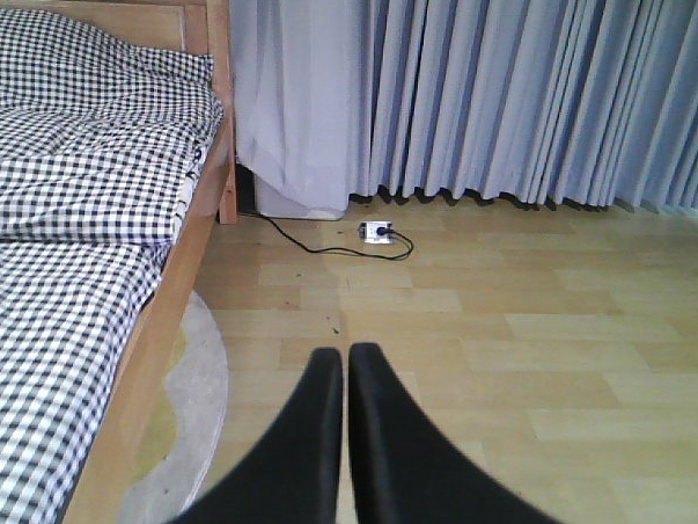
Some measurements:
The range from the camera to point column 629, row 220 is 8 ft.
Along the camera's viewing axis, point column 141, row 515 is 4 ft out.
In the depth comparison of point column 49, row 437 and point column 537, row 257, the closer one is point column 49, row 437.
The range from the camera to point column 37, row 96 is 5 ft.
